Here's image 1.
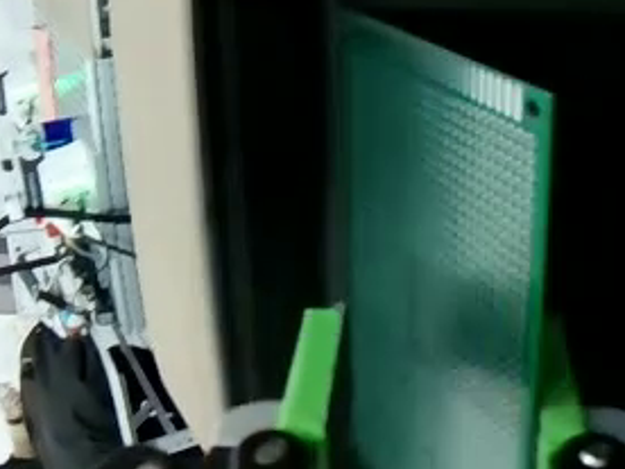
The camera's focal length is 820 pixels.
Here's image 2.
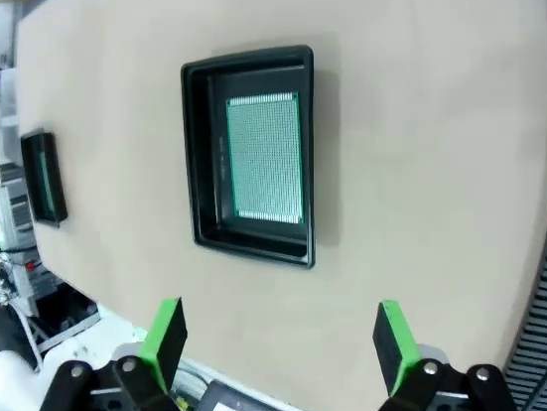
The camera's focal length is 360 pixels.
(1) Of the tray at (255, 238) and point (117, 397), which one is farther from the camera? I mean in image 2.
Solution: the tray at (255, 238)
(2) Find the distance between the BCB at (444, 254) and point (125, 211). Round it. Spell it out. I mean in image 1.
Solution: one hundred fifty-one centimetres
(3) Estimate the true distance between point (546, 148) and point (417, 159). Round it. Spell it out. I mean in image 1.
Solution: four centimetres
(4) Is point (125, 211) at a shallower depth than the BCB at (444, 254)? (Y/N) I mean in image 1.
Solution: N
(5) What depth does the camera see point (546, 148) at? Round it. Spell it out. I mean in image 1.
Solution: eleven centimetres
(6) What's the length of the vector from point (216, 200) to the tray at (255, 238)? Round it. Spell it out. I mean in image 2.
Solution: six centimetres
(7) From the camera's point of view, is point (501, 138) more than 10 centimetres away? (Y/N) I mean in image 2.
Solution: Y
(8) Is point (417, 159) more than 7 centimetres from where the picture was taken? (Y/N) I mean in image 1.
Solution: Y
